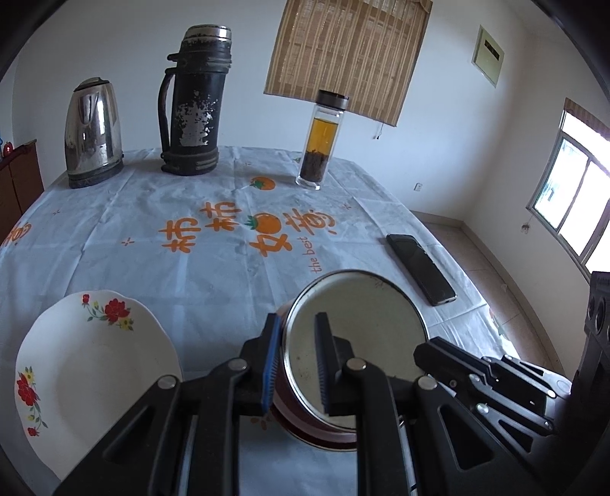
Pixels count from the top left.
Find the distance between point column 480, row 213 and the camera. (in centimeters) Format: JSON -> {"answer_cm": 246.0}
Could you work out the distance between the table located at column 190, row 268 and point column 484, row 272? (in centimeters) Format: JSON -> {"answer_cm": 296.6}
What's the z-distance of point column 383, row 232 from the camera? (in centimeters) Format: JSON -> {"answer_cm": 42.4}
